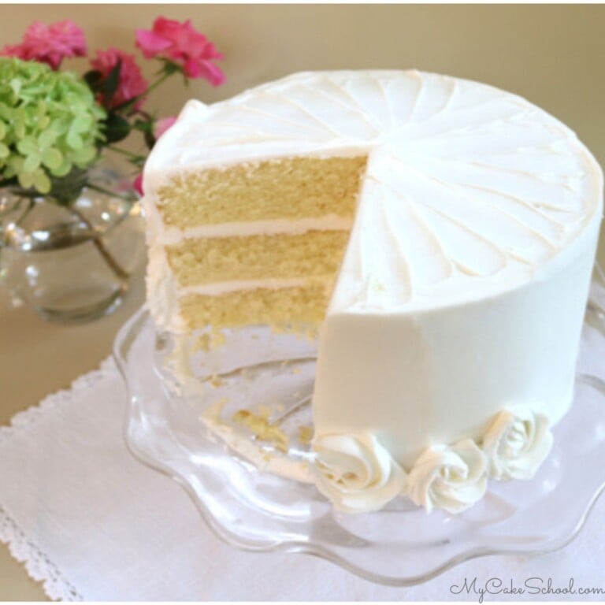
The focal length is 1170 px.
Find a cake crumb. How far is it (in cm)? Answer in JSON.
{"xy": [262, 427], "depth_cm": 56.6}
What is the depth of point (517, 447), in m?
0.486
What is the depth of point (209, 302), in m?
0.639
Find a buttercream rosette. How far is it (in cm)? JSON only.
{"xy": [357, 472], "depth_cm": 47.8}
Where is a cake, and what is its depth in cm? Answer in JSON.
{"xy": [389, 266], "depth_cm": 48.9}
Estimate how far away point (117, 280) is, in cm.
72.8
